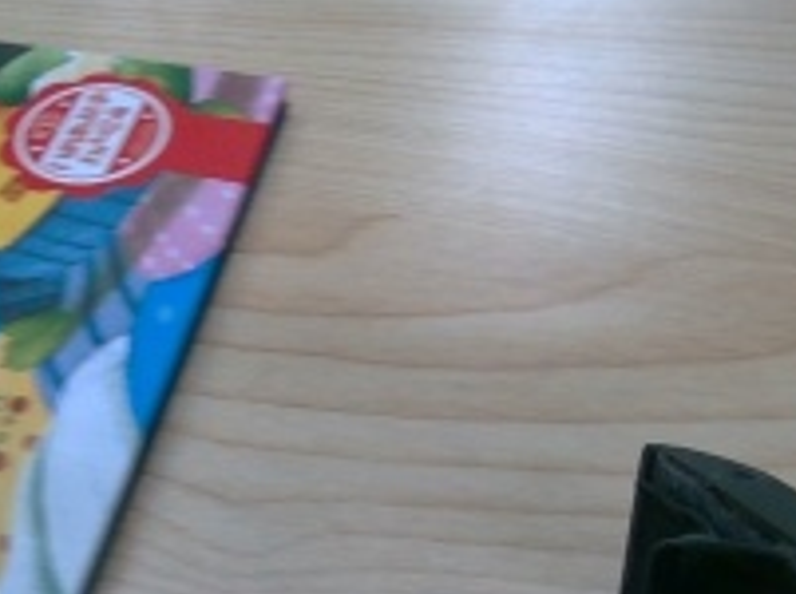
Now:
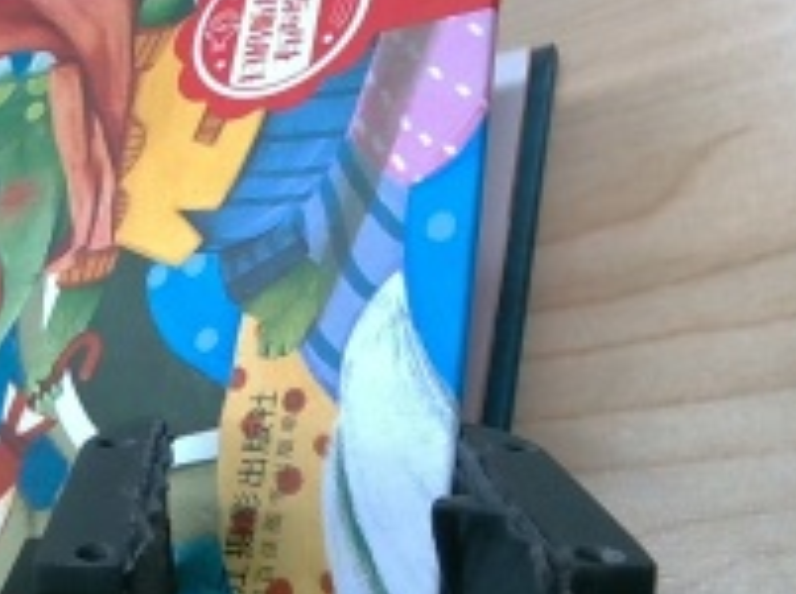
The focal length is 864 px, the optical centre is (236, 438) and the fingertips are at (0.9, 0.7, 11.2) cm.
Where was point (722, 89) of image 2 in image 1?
[387, 179]
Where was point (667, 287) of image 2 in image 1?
[316, 316]
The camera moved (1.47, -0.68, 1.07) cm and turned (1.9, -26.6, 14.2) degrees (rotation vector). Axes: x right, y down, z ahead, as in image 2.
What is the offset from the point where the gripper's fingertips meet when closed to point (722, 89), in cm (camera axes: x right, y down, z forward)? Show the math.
Same point in image 1: (387, 179)
Lens distortion: too large to triangulate
Depth by eye ≈ 13.5 cm
Right of the camera = (x − centre x) × depth / focal length = (722 − 236) × 13.5 / 864 = 7.6 cm
Down from the camera = (y − centre y) × depth / focal length = (89 − 438) × 13.5 / 864 = -5.5 cm
From the fingertips = (right, down, depth) − fingertips = (7.6, -5.5, 13.5) − (0.9, 0.7, 11.2) = (6.7, -6.2, 2.3) cm
If I closed now, would that point be between the fingertips? no
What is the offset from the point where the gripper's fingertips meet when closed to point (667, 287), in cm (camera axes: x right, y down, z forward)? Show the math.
Same point in image 1: (316, 316)
Lens distortion: small
With the camera's turn undone = (316, 316) rotated by (-1.9, 26.6, -14.2) degrees = (730, 254)
Shift in x = 730 − 667 = 63 px
Pixels from centre = 730 − 236 = 494 px
Depth = (focal length × move right − pixels from centre × move ahead) / shift = (864 × 1.47 − 494 × 1.07) / 63 = (1270.08 − 528.58) / 63 = 741.5 / 63 = 11.8 cm
Right of the camera = (x − centre x) × depth / focal length = (667 − 236) × 11.8 / 864 = 5.9 cm
Down from the camera = (y − centre y) × depth / focal length = (287 − 438) × 11.8 / 864 = -2.1 cm
From the fingertips = (right, down, depth) − fingertips = (5.9, -2.1, 11.8) − (0.9, 0.7, 11.2) = (5.0, -2.8, 0.6) cm
If I closed now, would that point be between the fingertips? no
